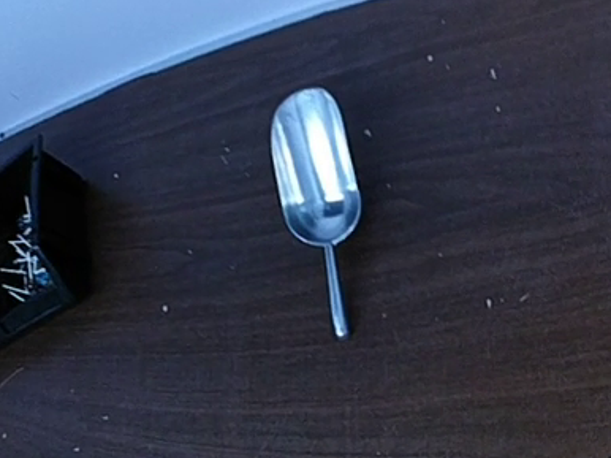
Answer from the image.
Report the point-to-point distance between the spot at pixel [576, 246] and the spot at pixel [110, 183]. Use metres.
0.453
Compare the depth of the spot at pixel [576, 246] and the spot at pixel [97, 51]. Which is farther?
spot at pixel [97, 51]
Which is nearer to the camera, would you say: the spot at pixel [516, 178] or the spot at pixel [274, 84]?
spot at pixel [516, 178]
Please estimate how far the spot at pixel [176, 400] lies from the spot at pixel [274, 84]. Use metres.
0.296
